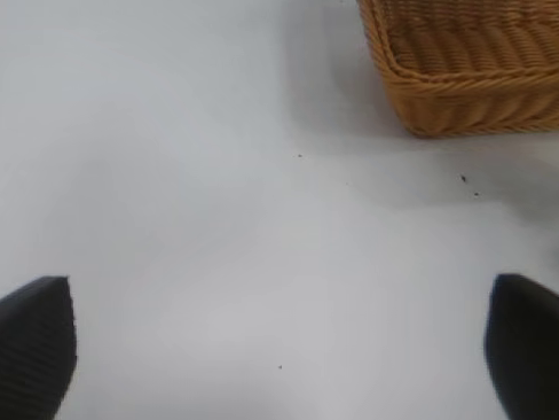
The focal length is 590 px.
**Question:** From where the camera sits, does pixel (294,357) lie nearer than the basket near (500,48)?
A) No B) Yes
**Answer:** B

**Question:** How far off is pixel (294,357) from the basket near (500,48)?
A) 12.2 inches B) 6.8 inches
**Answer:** A

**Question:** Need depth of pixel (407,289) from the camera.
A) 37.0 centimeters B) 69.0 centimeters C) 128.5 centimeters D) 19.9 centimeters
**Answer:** A

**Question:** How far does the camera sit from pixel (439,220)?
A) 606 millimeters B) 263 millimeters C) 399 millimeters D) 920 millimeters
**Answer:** C

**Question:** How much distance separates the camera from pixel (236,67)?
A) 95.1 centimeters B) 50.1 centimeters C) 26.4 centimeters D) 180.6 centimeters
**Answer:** B

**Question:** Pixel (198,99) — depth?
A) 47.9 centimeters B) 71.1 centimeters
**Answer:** A

